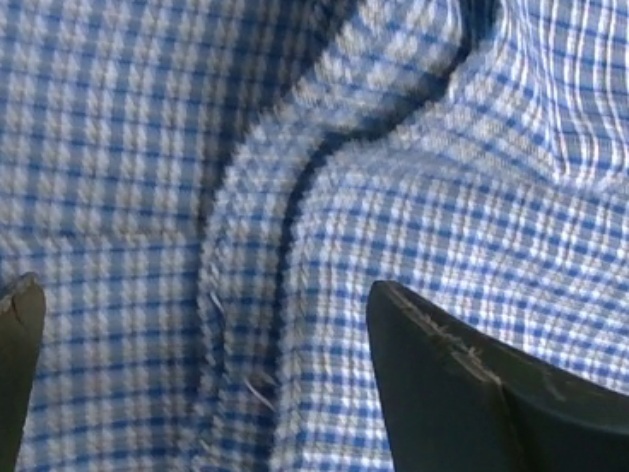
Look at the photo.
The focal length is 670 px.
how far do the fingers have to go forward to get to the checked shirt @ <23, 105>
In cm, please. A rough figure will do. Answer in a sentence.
Ignoring sideways offset, the checked shirt @ <23, 105> is ahead of the fingertips along the gripper's pointing direction by 4 cm.
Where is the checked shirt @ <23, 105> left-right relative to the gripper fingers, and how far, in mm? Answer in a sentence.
The sideways correction needed to align the end effector with the checked shirt @ <23, 105> is 44 mm left.
